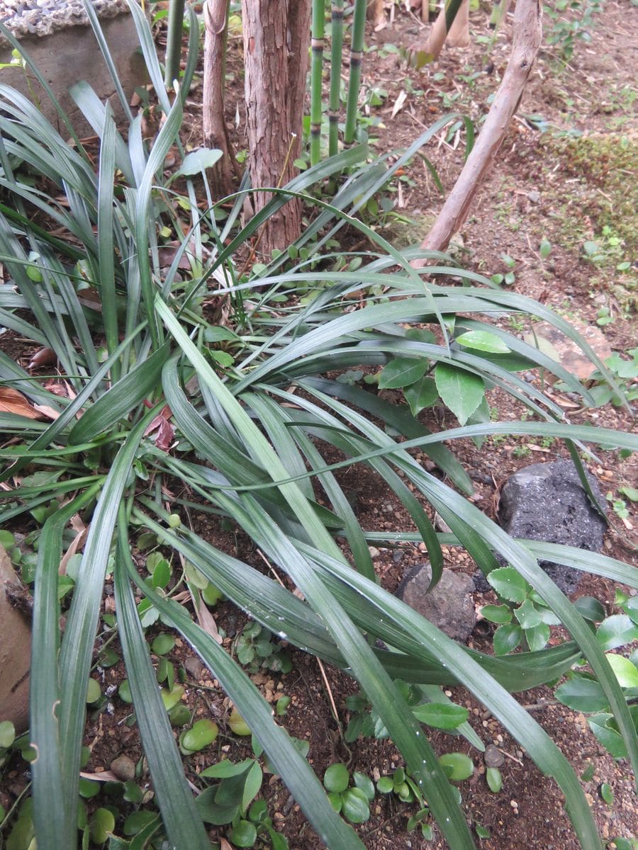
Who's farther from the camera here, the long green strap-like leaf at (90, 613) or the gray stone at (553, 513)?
The farther one is the gray stone.
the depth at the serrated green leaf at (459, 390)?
Estimated at 43.9 centimetres.
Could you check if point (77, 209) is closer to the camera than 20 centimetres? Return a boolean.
false
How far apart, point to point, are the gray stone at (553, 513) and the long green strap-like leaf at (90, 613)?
Around 33.2 centimetres.
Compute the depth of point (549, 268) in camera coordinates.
Point (549, 268) sits about 69.3 centimetres away.
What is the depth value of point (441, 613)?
44.9 centimetres.
